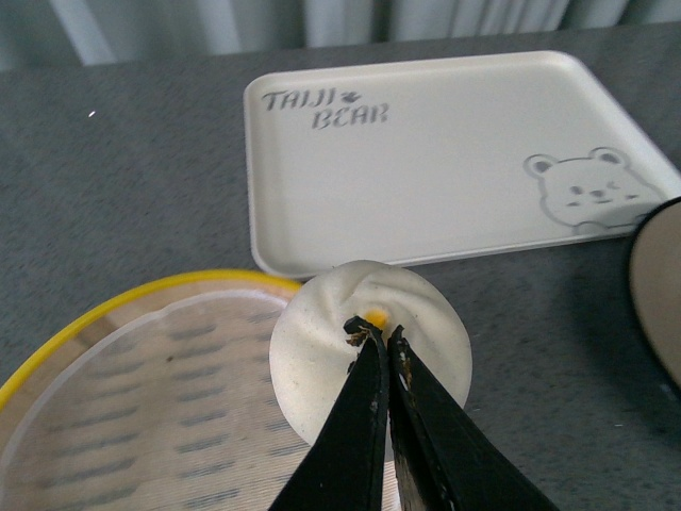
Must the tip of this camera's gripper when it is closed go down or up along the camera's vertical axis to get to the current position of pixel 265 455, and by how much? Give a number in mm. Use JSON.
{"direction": "down", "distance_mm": 84}

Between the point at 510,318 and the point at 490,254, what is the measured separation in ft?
0.192

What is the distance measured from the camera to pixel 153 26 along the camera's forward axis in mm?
504

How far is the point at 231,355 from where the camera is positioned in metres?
0.264

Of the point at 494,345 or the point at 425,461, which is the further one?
the point at 494,345

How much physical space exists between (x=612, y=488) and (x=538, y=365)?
0.262ft

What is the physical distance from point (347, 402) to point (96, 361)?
23.3 cm

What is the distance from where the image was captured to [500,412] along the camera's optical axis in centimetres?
27.6

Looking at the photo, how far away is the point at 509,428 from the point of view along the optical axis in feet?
0.887

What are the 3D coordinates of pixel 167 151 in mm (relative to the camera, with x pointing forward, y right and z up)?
(415, -170, 108)

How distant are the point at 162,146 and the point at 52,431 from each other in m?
0.282

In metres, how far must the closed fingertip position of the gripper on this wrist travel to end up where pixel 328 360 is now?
0.014

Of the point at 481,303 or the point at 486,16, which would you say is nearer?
the point at 481,303

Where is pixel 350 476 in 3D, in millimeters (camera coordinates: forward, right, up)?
(60, 1, -30)

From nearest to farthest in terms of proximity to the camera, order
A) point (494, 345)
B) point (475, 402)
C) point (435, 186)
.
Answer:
point (475, 402), point (494, 345), point (435, 186)

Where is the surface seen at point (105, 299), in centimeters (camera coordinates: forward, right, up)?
(31.5, -17.5, -2.8)

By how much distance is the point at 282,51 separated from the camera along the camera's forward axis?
0.537 meters

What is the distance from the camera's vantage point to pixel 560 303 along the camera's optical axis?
0.323 meters

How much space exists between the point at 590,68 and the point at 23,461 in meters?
0.639

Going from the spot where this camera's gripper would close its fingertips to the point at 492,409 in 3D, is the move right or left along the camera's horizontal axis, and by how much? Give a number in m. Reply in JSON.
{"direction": "right", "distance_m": 0.091}

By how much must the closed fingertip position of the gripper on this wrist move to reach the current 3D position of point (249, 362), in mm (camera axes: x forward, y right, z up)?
(160, -65, -41)

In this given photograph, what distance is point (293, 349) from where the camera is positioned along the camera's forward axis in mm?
115

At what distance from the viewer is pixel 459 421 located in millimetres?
71

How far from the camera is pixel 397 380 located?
8.2 cm

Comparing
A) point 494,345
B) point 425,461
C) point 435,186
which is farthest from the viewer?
point 435,186

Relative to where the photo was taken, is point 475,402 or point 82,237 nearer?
point 475,402

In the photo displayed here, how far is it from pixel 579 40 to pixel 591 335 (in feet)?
1.423
